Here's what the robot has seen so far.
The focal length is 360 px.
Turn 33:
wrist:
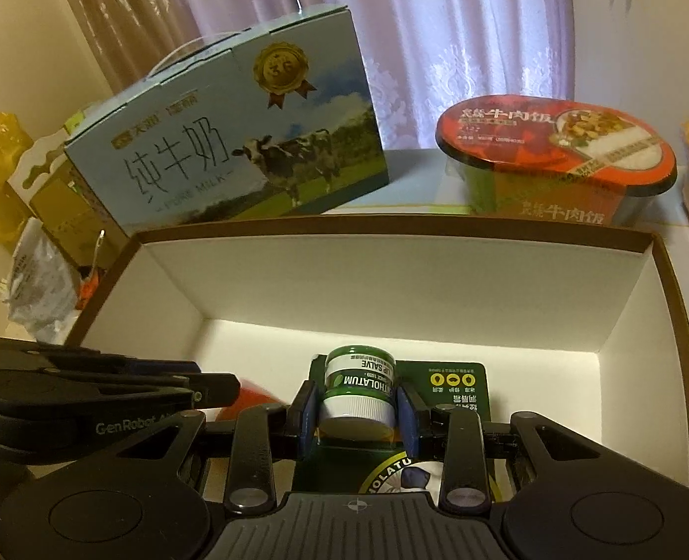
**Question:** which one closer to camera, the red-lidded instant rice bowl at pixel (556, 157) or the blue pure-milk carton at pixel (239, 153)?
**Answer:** the red-lidded instant rice bowl

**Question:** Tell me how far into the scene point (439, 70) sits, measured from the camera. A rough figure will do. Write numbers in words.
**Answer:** one hundred four centimetres

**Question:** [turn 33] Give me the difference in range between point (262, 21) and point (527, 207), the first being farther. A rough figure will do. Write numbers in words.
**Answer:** seventy-five centimetres

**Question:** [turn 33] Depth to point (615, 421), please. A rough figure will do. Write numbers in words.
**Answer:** sixteen centimetres

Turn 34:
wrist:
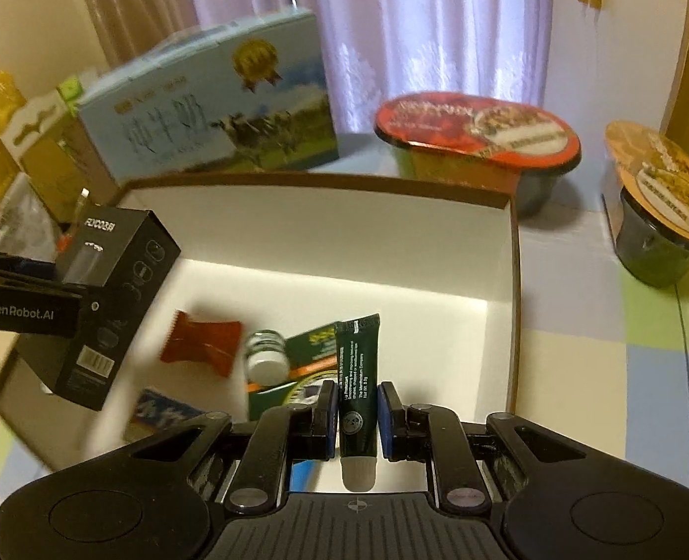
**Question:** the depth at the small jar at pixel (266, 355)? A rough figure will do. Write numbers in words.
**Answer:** twenty-six centimetres

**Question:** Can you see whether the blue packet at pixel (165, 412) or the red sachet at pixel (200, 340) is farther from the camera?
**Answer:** the red sachet

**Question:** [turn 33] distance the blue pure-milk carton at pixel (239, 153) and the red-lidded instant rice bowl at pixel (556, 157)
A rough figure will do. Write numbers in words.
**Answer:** twenty-six centimetres

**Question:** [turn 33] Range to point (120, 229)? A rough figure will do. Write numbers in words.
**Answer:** thirty-one centimetres

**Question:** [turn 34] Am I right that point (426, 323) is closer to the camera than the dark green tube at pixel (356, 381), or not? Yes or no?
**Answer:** no

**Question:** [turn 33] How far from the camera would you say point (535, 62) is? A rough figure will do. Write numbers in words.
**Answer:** eighty-nine centimetres

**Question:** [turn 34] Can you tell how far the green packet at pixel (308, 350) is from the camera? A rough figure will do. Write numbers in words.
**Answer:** twenty-nine centimetres

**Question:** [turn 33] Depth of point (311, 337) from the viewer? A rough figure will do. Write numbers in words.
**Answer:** twenty-nine centimetres

